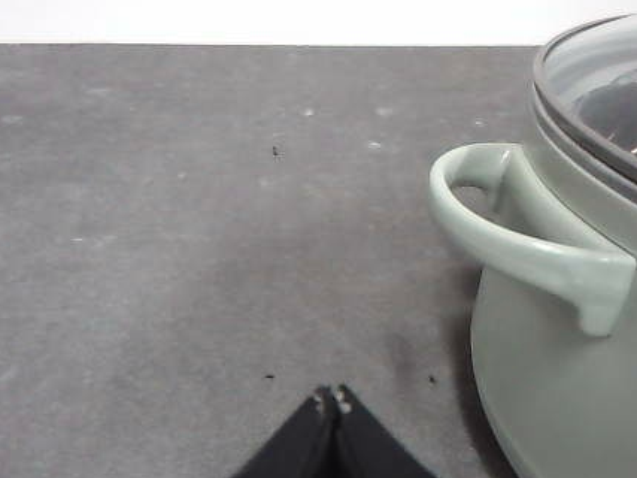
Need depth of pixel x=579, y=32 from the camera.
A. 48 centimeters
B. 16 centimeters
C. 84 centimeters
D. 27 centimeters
D
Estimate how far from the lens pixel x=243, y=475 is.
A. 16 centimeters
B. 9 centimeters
B
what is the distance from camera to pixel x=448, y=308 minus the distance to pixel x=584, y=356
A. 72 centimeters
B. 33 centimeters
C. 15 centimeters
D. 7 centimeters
C
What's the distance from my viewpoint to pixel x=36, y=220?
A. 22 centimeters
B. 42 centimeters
B
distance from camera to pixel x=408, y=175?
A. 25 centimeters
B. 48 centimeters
B
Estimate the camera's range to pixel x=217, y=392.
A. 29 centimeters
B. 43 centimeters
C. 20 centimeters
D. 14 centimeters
A
